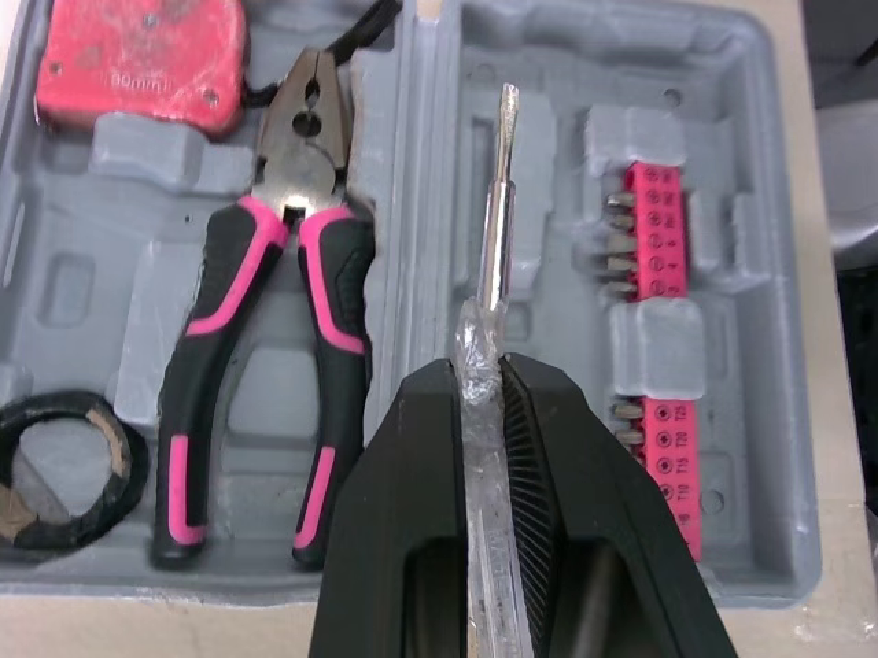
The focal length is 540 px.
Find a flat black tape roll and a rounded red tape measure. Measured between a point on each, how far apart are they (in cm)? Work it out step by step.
Flat black tape roll: pixel (126, 466), depth ≈ 14.5 cm
Rounded red tape measure: pixel (144, 62), depth ≈ 16.4 cm
Offset across the image ≈ 12.1 cm
Depth offset = 16.4 − 14.5 = 1.9 cm
Total distance = √(offset across the image² + depth offset²) = √(12.1² + 1.9²) = 12.2 cm
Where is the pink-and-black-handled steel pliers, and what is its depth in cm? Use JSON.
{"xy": [297, 206], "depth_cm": 16.2}
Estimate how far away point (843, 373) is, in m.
0.182
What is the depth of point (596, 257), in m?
0.173
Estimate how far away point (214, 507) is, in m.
0.152
